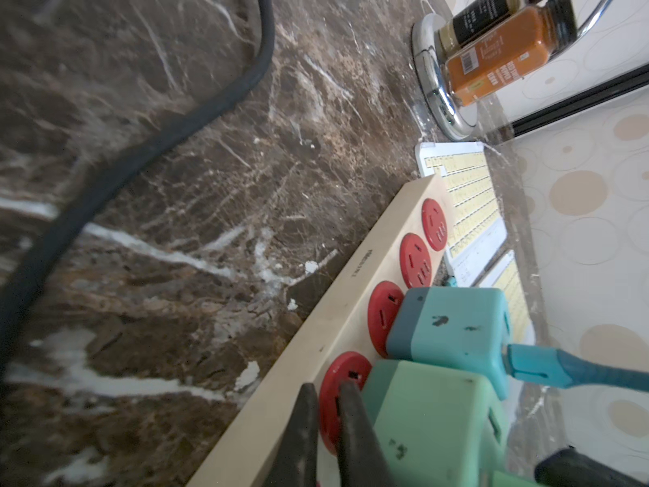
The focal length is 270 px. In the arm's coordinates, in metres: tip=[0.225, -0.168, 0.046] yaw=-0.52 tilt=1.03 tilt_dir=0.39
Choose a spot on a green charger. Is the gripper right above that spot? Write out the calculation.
Green charger: pixel (433, 421)
Where the gripper would land: (288, 388)
Error right in the picture: about 0.015 m
Error up in the picture: about -0.003 m
Picture right, in the arm's axes = (cos(yaw), sin(yaw)) = (cos(-0.52), sin(-0.52)) = (0.868, -0.497)
Picture up, in the arm's axes = (-sin(yaw), cos(yaw)) = (0.497, 0.868)
Move = error right * picture right + error up * picture up = 0.015 * (0.868, -0.497) + (-0.003) * (0.497, 0.868) = (0.012, -0.010) m
Goal = tip + move = (0.225, -0.168) + (0.012, -0.010) = (0.237, -0.178) m
Length of the move = sqrt(0.012^2 + (-0.010)^2) = 0.016 m
Lined up (within 0.02 m)? 0.016 < 0.02, so yes
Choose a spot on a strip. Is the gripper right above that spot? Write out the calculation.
Strip: pixel (319, 337)
Where the gripper would land: (288, 388)
Error right in the picture: about 0.012 m
Error up in the picture: about 0.018 m
Picture right, in the arm's axes = (cos(yaw), sin(yaw)) = (cos(-0.52), sin(-0.52)) = (0.868, -0.497)
Picture up, in the arm's axes = (-sin(yaw), cos(yaw)) = (0.497, 0.868)
Move = error right * picture right + error up * picture up = 0.012 * (0.868, -0.497) + 0.018 * (0.497, 0.868) = (0.019, 0.010) m
Goal = tip + move = (0.225, -0.168) + (0.019, 0.010) = (0.244, -0.158) m
Length of the move = sqrt(0.019^2 + 0.010^2) = 0.021 m
Lined up (within 0.02 m)? 0.021 >= 0.02, so no
